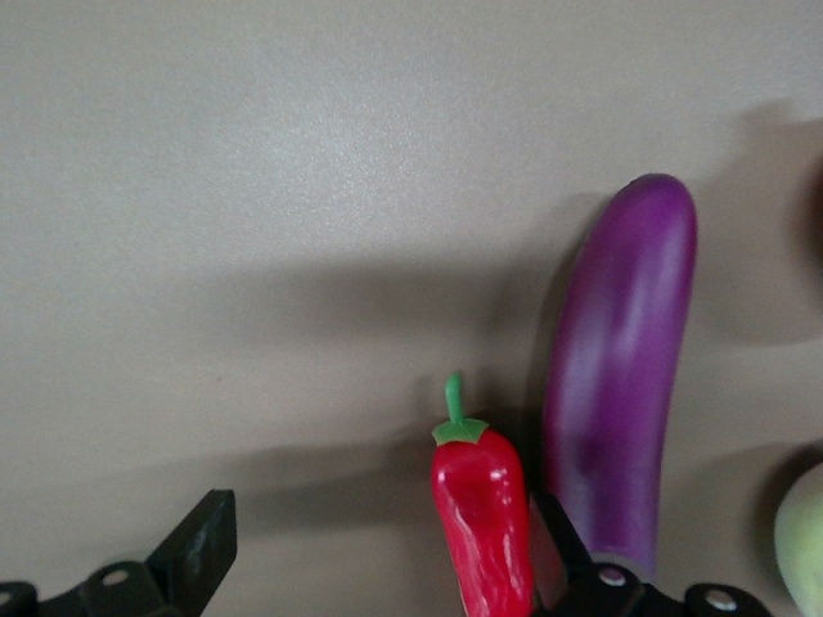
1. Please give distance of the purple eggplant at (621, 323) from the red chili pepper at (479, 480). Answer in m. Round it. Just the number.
0.07
